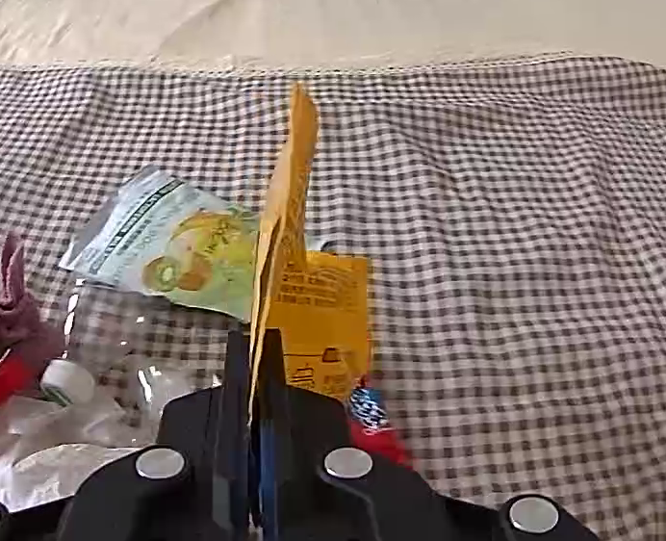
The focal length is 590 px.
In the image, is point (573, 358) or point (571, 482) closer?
point (571, 482)

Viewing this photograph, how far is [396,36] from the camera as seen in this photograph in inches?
29.15

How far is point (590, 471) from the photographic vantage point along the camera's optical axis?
0.335 metres

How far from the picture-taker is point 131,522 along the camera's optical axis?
0.231ft

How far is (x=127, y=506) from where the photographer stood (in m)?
0.073

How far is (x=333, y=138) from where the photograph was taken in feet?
1.824

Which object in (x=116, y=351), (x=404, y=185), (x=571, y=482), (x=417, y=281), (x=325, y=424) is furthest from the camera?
(x=404, y=185)

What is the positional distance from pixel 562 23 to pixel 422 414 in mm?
704

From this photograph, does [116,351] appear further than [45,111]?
No

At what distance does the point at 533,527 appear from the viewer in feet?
0.245

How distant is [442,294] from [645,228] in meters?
0.219

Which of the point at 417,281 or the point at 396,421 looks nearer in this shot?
the point at 396,421

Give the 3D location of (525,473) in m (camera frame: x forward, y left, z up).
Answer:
(0.335, -0.119, -0.125)

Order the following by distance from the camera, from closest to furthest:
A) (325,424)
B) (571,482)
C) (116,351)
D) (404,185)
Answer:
(325,424) → (571,482) → (116,351) → (404,185)

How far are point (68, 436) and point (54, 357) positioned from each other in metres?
0.062

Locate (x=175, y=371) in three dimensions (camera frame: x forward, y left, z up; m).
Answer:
(0.358, 0.096, -0.064)

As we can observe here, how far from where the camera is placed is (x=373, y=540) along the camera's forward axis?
0.239ft

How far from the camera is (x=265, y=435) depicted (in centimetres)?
9.7

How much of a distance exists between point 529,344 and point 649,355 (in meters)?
0.096

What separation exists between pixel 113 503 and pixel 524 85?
2.231 ft

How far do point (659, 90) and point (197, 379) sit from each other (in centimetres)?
60.3

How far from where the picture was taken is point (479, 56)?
0.705m

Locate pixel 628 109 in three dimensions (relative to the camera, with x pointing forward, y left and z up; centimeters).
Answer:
(62.6, -35.8, 17.8)
